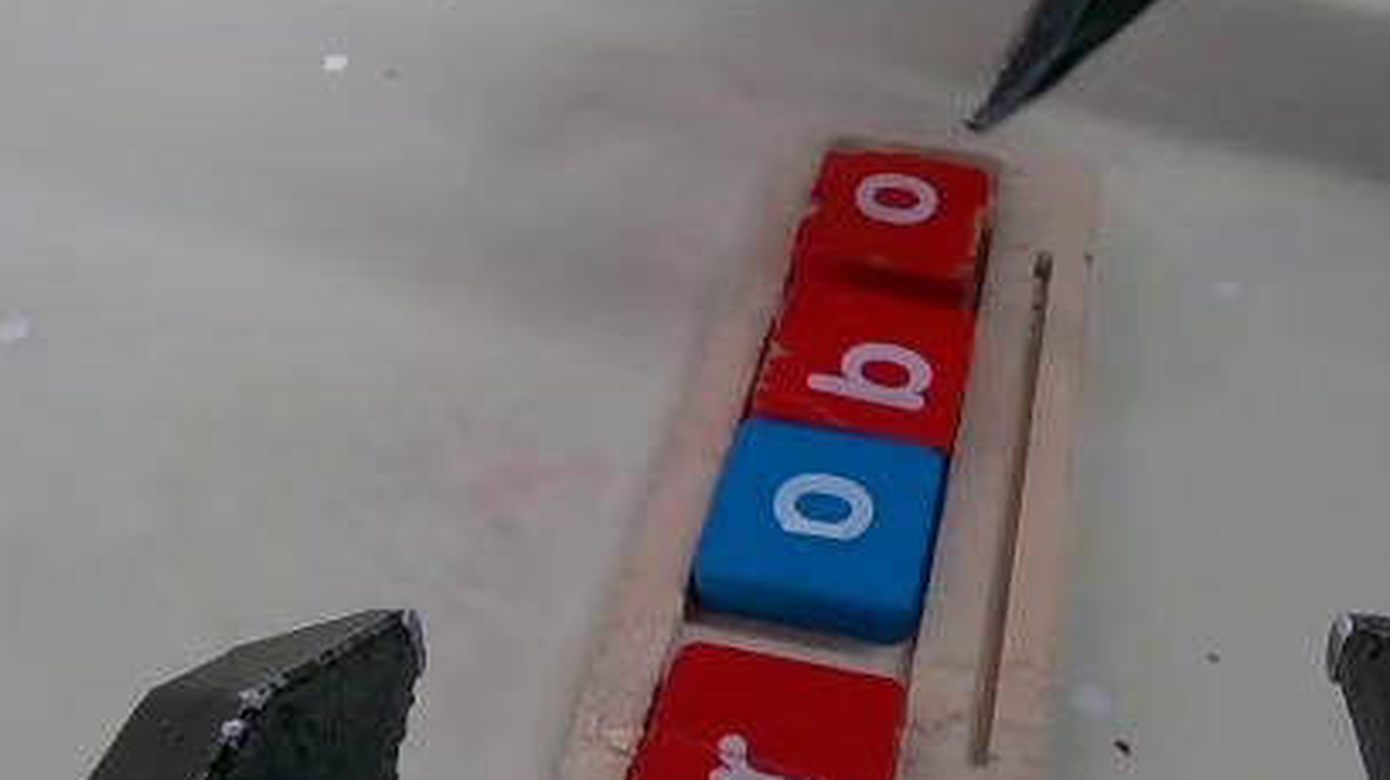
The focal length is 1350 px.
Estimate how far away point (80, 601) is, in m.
0.181
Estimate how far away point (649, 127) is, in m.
0.252
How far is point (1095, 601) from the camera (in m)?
0.185
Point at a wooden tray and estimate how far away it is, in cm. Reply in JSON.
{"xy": [1003, 764], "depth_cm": 16.6}
